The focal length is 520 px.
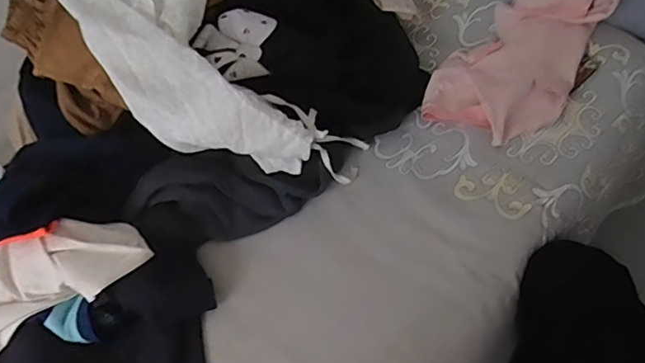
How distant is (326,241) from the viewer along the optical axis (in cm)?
67.7

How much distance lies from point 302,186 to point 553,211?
33.7 centimetres

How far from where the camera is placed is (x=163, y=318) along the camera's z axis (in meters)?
0.63

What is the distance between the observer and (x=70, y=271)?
617 millimetres

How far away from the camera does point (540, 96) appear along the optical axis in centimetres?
74.5

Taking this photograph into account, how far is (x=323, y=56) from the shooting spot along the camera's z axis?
0.74 m

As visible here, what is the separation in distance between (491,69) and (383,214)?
29.2cm

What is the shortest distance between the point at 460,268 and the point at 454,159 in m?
0.18

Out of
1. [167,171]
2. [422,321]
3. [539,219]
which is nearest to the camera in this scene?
[422,321]

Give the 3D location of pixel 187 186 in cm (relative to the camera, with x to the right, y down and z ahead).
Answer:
(-17.1, 1.0, 69.9)

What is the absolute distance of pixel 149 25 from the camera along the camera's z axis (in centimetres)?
65.1

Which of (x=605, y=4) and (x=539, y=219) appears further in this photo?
(x=605, y=4)

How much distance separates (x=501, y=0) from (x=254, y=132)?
521 millimetres

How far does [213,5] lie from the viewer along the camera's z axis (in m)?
0.70

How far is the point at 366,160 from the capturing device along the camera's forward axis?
76.0 cm

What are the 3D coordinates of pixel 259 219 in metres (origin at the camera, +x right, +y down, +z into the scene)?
(-0.082, 0.054, 0.714)

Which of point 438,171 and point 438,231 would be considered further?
point 438,171

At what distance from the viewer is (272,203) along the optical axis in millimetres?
716

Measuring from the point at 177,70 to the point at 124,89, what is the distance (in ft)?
0.22

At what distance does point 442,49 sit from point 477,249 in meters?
0.38

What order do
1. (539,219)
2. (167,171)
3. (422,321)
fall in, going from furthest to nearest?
1. (167,171)
2. (539,219)
3. (422,321)

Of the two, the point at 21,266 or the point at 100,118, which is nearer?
the point at 21,266

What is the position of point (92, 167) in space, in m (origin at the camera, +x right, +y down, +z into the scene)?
(-0.286, -0.014, 0.695)
